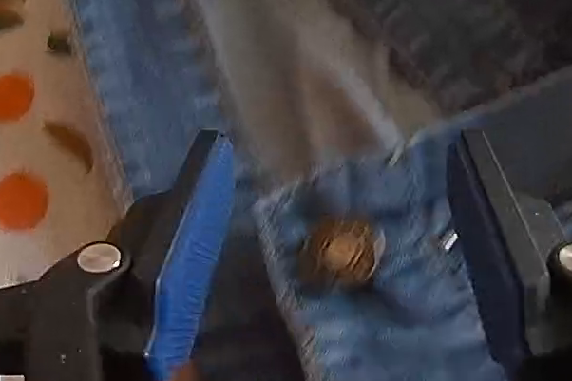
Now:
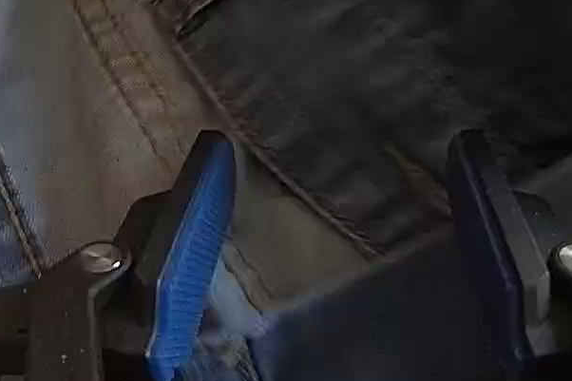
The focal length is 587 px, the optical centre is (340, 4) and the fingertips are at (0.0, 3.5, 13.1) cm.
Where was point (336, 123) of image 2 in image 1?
[447, 41]
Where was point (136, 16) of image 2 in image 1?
out of view
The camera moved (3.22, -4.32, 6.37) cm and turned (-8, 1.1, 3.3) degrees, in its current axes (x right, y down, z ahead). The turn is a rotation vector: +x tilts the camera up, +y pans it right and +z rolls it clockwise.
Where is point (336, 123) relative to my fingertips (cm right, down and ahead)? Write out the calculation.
Same point in image 1: (447, 41)
Lens distortion: small
Corrected for the turn = (447, 41) rotated by (8, -1.1, -3.3) degrees = (435, -47)
Shift in y = -47 - 123 = -170 px
Pixels from centre = -47 - 4 = -51 px
Depth = (focal length * move down - pixels from centre * move ahead) / shift = (587 * (-4.32) - (-51) * 6.37) / (-170) = (-2535.84 - (-324.87)) / (-170) = -2210.97 / (-170) = 13.0 cm
Right of the camera = (x - centre x) * depth / focal length = (336 - 340) * 13.0 / 587 = -0.1 cm
Down from the camera = (y - centre y) * depth / focal length = (123 - 4) * 13.0 / 587 = 2.6 cm
From the fingertips = (right, down, depth) - fingertips = (-0.1, 2.6, 13.0) - (0.0, 3.5, 13.1) = (-0.1, -0.9, -0.1) cm
Would closing now pinch that exact spot? yes
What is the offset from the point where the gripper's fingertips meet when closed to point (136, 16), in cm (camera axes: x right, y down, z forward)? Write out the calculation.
Same point in image 1: out of view, so can't triangulate
Estimated depth ~ 14.0 cm
Right of the camera ~ -5.1 cm
Down from the camera ~ 0.3 cm
From the fingertips = (right, down, depth) - fingertips = (-5.1, 0.3, 14.0) - (0.0, 3.5, 13.1) = (-5.1, -3.2, 0.9) cm
Would closing now pinch that exact spot? no
